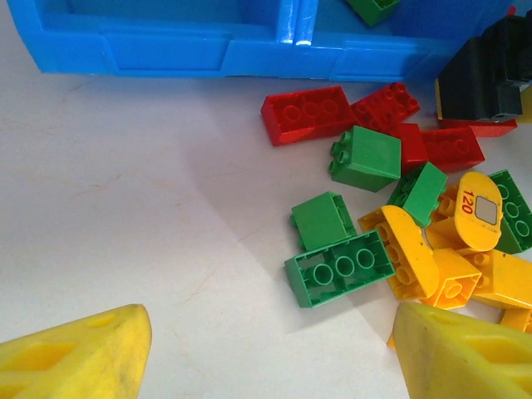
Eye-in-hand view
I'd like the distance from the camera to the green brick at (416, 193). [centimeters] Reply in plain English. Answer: The green brick at (416, 193) sits 22.7 cm from the camera.
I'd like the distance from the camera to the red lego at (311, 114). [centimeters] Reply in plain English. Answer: The red lego at (311, 114) sits 24.3 cm from the camera.
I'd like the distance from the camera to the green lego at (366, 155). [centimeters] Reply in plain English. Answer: The green lego at (366, 155) sits 22.6 cm from the camera.
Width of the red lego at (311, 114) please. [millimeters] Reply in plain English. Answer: The width of the red lego at (311, 114) is 35 mm.
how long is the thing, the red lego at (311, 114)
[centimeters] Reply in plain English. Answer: From one end to the other, the red lego at (311, 114) is roughly 6.6 cm.
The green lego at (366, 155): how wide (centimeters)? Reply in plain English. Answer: A gripper closing on the green lego at (366, 155) needs an opening of about 5.2 cm.
